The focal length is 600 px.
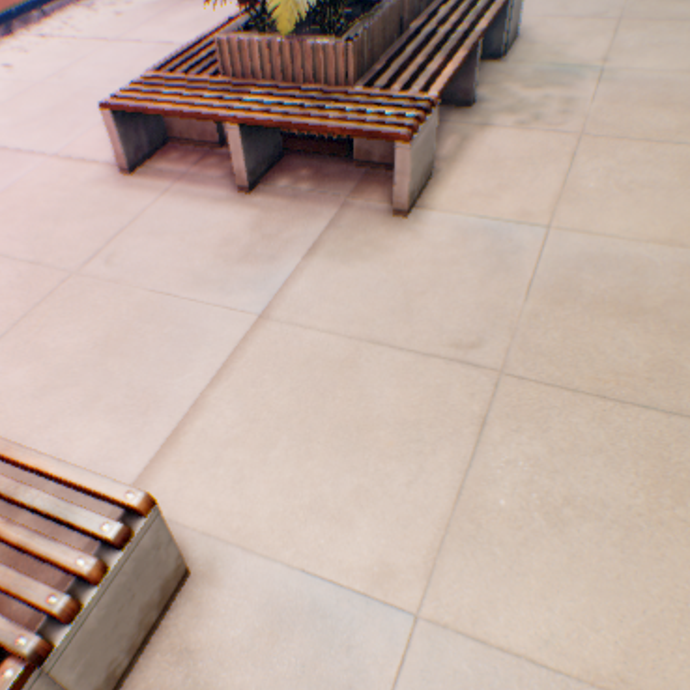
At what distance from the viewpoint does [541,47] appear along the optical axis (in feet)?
22.9

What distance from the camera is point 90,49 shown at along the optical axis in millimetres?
8032

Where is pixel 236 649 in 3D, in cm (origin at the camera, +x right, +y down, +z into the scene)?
(-44, 123, 227)

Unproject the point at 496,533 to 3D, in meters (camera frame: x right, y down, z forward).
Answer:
(0.66, 0.85, 2.64)

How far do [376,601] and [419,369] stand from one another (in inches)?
54.8

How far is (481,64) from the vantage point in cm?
675

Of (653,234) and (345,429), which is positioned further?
(653,234)

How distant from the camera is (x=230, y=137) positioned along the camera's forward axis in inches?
185

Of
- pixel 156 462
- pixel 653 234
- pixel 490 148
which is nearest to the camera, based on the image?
pixel 156 462

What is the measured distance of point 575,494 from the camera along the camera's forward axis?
278 cm

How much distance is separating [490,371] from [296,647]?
1825mm

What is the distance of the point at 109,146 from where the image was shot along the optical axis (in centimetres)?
581

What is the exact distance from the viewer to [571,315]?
371 cm

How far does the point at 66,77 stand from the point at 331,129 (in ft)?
15.5

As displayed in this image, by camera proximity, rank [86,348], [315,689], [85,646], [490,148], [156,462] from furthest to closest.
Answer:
[490,148] → [86,348] → [156,462] → [315,689] → [85,646]

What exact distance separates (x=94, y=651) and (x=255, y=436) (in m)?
1.35

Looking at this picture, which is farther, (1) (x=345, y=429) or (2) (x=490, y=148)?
(2) (x=490, y=148)

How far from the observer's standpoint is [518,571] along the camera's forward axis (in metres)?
2.50

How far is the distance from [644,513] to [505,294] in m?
1.61

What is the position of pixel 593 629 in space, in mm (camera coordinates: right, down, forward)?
(963, 1117, 2317)

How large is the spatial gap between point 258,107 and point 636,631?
413 centimetres

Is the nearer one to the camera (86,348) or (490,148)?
(86,348)

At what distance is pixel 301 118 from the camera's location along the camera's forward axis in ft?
14.9
